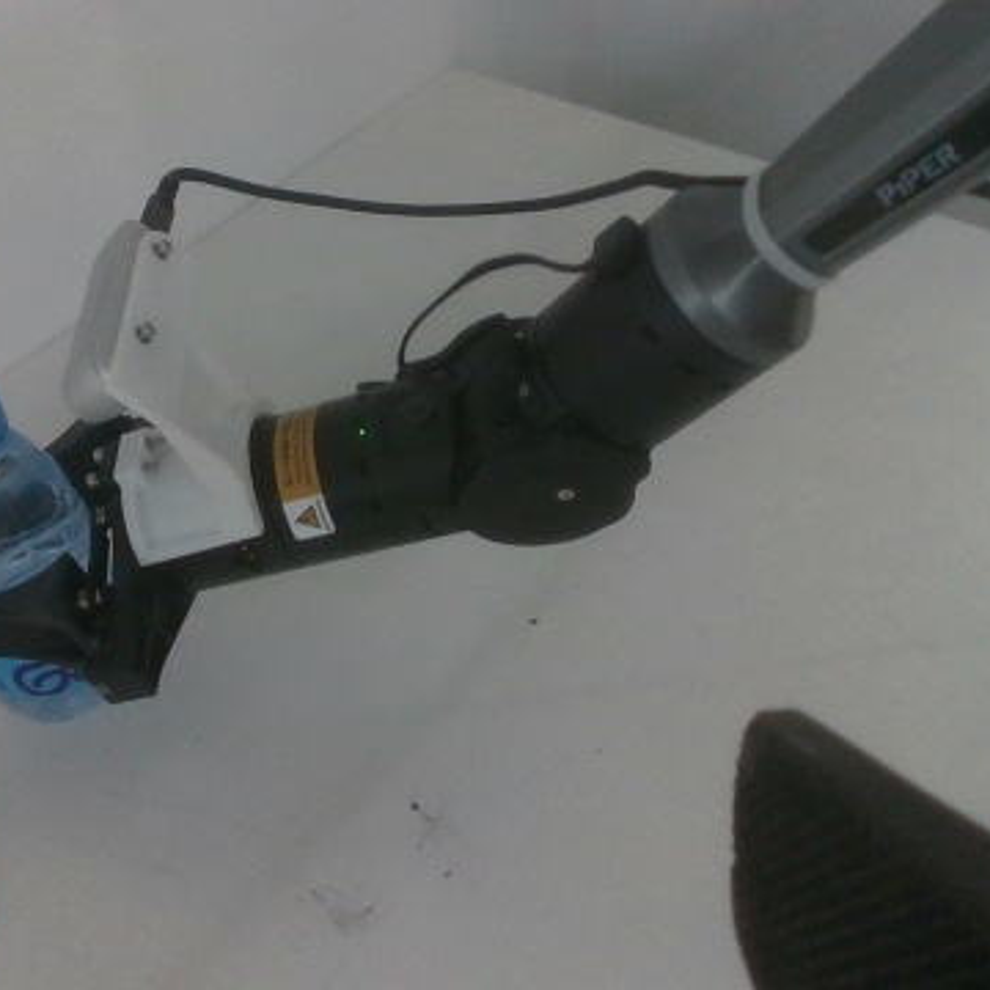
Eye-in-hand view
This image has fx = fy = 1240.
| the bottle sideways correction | 11.1 centimetres to the left |
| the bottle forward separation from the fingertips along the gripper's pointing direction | 29.3 centimetres |
